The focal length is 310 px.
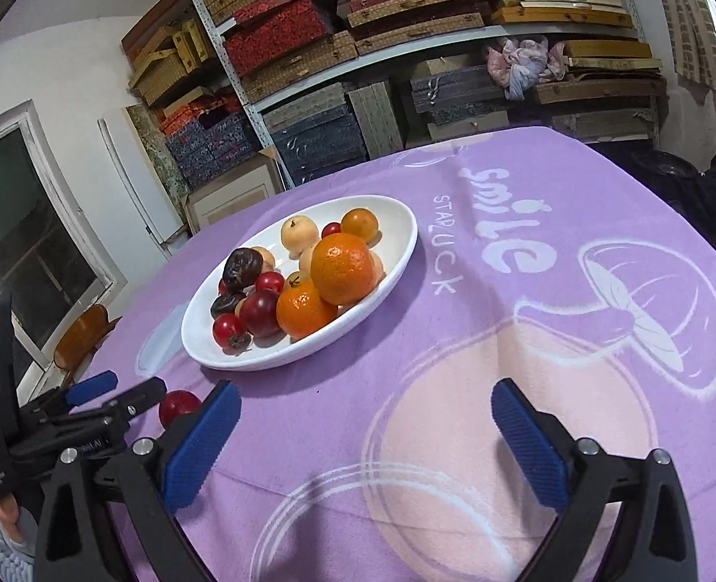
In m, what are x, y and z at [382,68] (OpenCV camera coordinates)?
(0.102, -1.006, 1.110)

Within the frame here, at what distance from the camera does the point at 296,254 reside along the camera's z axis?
359 mm

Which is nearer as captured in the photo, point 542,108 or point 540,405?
point 540,405

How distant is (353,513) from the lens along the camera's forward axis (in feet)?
0.418

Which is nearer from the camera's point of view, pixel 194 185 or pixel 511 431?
pixel 511 431

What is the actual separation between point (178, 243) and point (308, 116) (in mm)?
986

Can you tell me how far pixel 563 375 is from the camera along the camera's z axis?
139 millimetres

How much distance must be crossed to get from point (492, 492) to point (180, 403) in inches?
8.58

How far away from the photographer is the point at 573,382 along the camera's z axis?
133mm

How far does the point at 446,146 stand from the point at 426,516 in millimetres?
596

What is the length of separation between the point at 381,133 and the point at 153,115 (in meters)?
1.346

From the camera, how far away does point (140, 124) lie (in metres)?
1.197

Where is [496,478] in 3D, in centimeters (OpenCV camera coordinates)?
(6.6, 9.0, 11.6)

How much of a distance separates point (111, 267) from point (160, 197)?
0.481 metres

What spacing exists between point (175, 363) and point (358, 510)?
0.276 metres

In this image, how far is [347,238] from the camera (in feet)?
0.652

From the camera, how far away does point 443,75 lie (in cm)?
98.6

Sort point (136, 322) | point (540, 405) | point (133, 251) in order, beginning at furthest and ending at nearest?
point (133, 251)
point (136, 322)
point (540, 405)

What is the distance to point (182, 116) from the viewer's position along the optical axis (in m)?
1.299

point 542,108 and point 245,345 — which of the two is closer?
point 245,345

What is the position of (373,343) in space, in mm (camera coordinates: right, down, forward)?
(11, 38, 218)

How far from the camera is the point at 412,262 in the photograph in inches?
10.95

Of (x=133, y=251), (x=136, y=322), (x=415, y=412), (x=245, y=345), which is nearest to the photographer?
(x=415, y=412)
